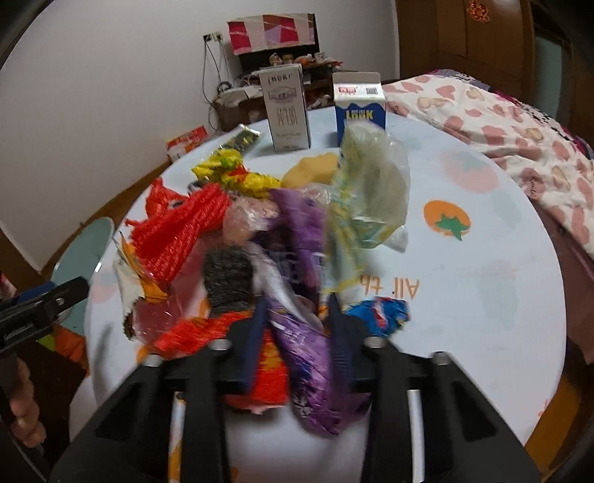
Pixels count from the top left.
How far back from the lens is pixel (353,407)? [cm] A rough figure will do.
8 cm
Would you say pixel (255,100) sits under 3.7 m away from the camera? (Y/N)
Y
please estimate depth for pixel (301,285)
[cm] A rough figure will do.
12 cm
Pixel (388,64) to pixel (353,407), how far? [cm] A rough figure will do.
431 cm
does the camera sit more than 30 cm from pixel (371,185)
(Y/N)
N
